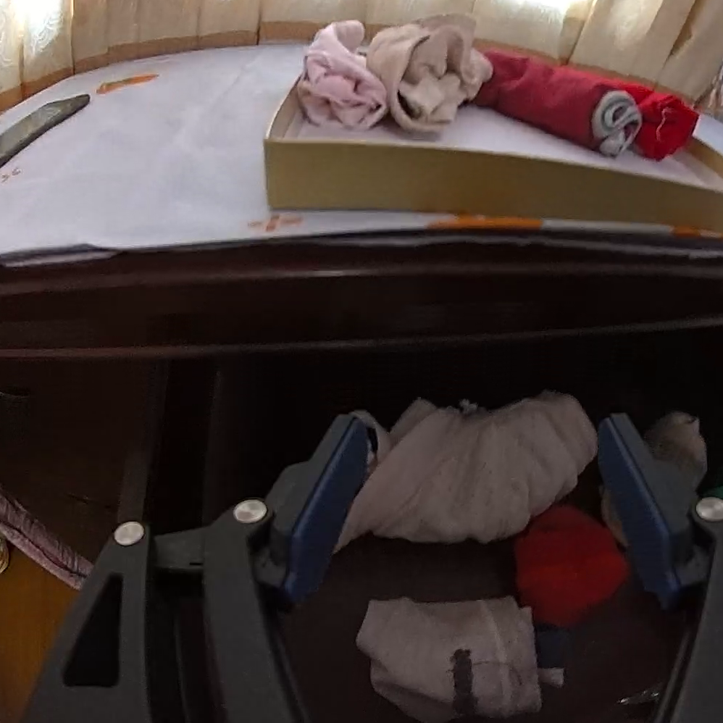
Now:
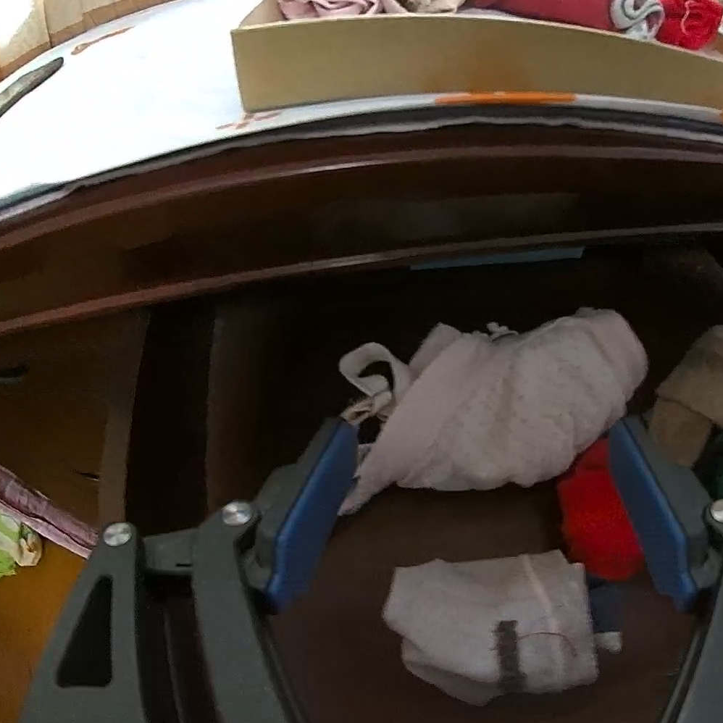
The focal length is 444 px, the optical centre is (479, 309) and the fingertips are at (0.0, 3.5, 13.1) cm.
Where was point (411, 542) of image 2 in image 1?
[382, 583]
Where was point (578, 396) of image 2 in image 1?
[534, 468]
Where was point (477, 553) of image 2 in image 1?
[439, 597]
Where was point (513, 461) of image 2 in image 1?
[475, 520]
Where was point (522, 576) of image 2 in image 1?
[479, 615]
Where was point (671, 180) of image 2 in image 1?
[624, 288]
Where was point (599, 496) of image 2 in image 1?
[550, 553]
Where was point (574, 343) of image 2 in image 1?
[533, 422]
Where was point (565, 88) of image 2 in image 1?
[535, 213]
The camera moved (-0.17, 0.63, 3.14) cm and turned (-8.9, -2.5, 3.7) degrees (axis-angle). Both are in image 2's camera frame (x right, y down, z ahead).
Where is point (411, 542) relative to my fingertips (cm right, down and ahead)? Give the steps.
Same point in image 1: (382, 583)
Lens distortion: too large to triangulate
Depth ≈ 16.3 cm
Right of the camera ≈ -2.8 cm
Down from the camera ≈ 9.6 cm
Offset = (right, down, depth) - fingertips = (-2.8, 9.6, 16.3) - (0.0, 3.5, 13.1) = (-2.8, 6.1, 3.2) cm
Between the fingers? no
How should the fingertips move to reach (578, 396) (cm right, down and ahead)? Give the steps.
Same point in image 1: (534, 468)
Lens distortion: small
Corrected for the turn = (534, 468) rotated by (8.9, 2.5, -3.7) degrees = (559, 390)
Parallax in x = 559 - 578 = -19 px
Pixels from centre = 559 - 479 = 80 px
Depth = (focal length × move right - pixels from centre × move ahead) / parallax = (444 × (-0.17) - 80 × 3.14) / (-19) = (-75.48 - 251.2) / (-19) = -326.68 / (-19) = 17.2 cm
Right of the camera ≈ 4.0 cm
Down from the camera ≈ 3.5 cm
Offset = (right, down, depth) - fingertips = (4.0, 3.5, 17.2) - (0.0, 3.5, 13.1) = (4.0, 0.0, 4.1) cm
Between the fingers? no
